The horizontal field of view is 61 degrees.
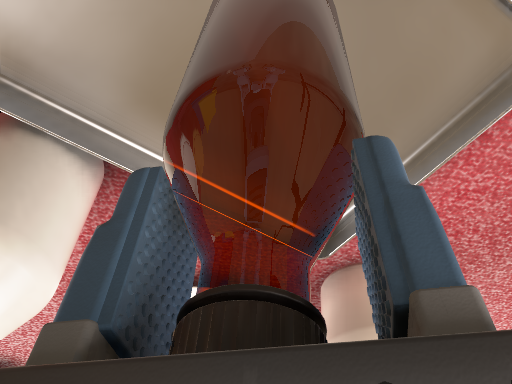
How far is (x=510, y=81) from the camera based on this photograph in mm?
321

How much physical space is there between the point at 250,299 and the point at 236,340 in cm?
1.0

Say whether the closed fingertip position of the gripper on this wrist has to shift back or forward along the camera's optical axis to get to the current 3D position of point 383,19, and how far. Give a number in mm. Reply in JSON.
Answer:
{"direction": "forward", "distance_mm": 169}

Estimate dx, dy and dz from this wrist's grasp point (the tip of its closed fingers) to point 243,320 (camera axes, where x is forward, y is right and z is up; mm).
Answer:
(-54, -5, -20)

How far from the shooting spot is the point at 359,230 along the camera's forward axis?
0.399ft

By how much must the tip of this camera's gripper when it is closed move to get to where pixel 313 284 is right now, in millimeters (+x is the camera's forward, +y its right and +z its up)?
(378, 64, -105)

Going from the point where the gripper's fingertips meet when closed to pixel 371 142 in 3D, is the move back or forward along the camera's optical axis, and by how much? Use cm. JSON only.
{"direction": "back", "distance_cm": 2.0}

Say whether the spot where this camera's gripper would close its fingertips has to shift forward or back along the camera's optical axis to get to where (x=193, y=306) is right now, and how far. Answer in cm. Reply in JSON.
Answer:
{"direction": "back", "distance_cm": 4.5}

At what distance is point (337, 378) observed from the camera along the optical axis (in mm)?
61

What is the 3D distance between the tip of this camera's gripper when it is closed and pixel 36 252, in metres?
0.210

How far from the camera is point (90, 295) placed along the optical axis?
0.293ft

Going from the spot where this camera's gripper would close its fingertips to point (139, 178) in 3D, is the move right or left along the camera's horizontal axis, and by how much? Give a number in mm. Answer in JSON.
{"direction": "left", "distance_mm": 35}

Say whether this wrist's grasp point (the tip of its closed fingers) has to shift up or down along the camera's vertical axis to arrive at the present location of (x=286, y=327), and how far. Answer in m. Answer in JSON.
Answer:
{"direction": "down", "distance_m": 0.021}

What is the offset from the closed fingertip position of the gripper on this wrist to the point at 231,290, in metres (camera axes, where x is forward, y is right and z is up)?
(-0.049, -0.008, -0.016)

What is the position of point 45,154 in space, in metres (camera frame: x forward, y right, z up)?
(0.322, -0.156, 0.028)

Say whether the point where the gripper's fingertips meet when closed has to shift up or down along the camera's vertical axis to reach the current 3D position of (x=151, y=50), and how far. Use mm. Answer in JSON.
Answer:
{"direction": "up", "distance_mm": 106}

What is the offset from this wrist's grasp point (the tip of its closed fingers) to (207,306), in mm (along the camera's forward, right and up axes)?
(-50, -12, -18)

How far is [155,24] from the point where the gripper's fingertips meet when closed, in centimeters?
22.4

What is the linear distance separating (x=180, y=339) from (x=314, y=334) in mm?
25
